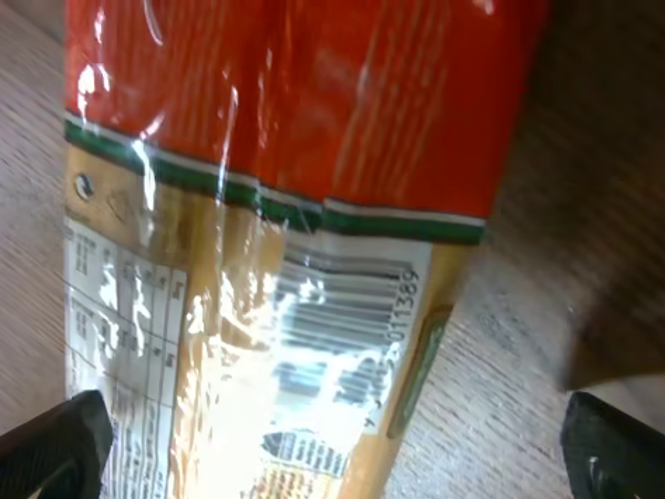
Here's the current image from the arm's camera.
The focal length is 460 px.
From the viewpoint of this photo, the point at <589, 173> is nine centimetres away.
From the viewpoint of this photo, the point at <631, 342> is ten centimetres away.
From the viewpoint of this photo, the point at <516, 373> is eleven centimetres away.
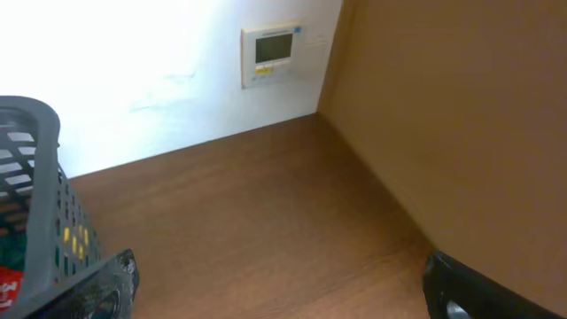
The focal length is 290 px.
From the viewpoint of this photo, the point at <60, 96> is forty-seven centimetres away.
From the viewpoint of this photo, the point at <260, 136> is seventy-two centimetres away.
From the viewpoint of this photo, the point at <116, 272> is eight centimetres away.
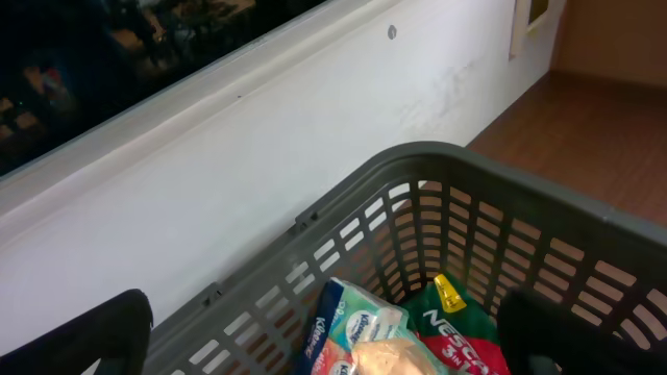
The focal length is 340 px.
From the viewpoint of this photo, the point at <64, 331> is seven centimetres away.
From the viewpoint of this photo, the point at <513, 42> is sixty-nine centimetres away.
From the viewpoint of this photo, the point at <553, 211> is twenty-eight centimetres away.
